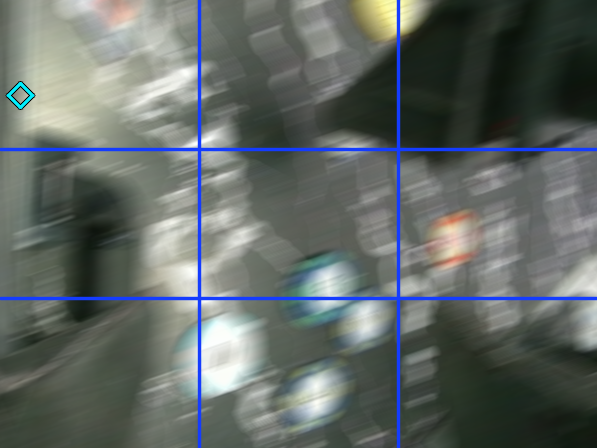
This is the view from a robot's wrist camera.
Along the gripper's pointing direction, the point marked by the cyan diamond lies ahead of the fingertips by 0.048 m.
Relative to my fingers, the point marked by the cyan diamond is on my left.
